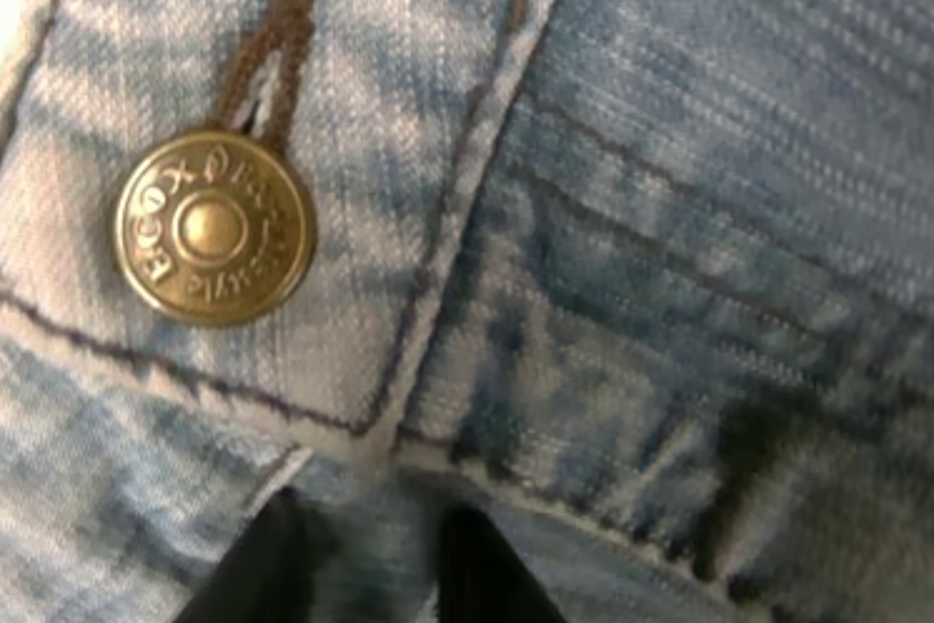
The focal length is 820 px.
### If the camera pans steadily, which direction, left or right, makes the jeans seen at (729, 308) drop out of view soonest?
left

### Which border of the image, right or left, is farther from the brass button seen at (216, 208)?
right

